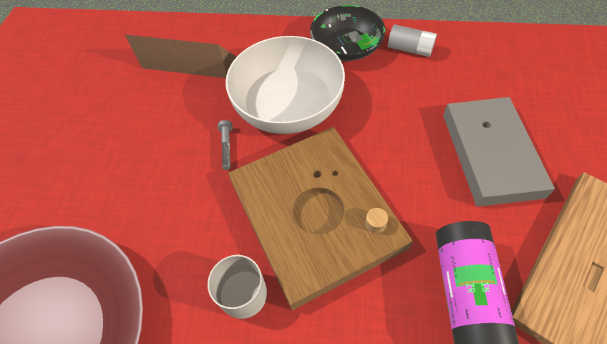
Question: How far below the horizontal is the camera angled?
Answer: 58°

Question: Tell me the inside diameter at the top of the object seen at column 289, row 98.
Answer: 11.8 centimetres

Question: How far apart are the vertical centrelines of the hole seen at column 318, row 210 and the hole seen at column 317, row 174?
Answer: 3.7 centimetres

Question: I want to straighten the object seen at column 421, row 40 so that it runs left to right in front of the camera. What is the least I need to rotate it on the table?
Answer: 23°

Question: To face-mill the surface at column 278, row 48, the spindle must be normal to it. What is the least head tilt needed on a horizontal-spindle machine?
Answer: 13°

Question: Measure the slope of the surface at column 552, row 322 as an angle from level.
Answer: 0°

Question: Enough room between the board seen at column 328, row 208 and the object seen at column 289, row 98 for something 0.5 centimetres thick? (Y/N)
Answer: Y

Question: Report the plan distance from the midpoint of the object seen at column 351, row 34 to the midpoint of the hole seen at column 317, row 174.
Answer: 19.5 centimetres

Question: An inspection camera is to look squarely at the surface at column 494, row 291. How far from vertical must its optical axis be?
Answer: 17°

